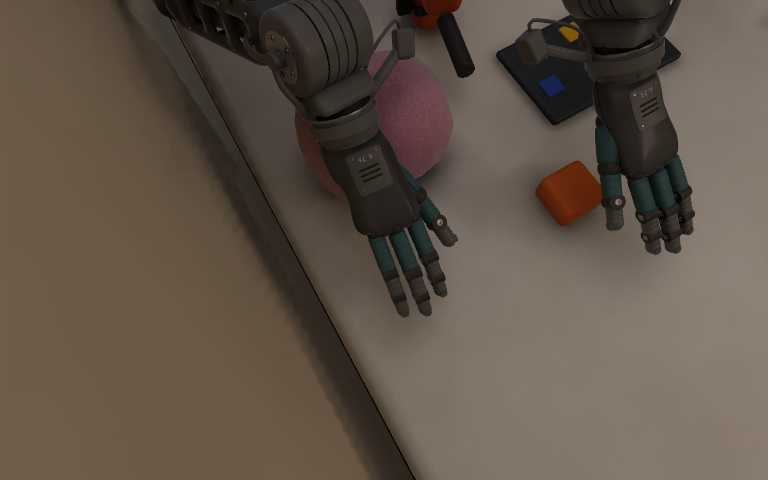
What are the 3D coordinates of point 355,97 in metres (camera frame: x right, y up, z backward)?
(-0.025, 0.123, -0.395)

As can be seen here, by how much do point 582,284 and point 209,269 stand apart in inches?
16.95

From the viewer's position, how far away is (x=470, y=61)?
561 mm

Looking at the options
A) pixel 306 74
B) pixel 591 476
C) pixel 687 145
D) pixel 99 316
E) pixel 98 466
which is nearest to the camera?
pixel 98 466

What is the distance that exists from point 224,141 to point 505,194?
2.390 feet

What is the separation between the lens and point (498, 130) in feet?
2.03

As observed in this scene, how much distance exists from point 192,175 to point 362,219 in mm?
161

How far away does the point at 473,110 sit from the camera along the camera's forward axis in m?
0.63

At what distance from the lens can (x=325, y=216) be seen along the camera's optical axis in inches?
23.08

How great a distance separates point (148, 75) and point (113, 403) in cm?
45.7

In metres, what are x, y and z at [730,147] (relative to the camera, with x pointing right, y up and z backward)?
(0.453, 0.121, -0.599)

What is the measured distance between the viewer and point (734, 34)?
0.66 metres

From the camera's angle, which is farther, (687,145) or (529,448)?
(687,145)

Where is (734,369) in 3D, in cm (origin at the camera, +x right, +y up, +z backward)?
(38.9, -14.4, -50.8)

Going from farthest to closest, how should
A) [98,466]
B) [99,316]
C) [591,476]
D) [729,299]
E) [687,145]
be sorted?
[687,145] → [729,299] → [591,476] → [99,316] → [98,466]

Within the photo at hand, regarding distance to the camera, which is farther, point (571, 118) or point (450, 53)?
point (571, 118)

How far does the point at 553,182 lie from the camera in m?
0.55

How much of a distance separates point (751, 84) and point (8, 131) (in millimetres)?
810

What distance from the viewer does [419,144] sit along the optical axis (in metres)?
0.49

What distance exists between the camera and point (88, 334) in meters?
0.13

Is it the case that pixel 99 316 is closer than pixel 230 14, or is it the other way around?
pixel 99 316

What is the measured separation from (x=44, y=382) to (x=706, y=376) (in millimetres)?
604

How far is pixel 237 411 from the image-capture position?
8.20 inches
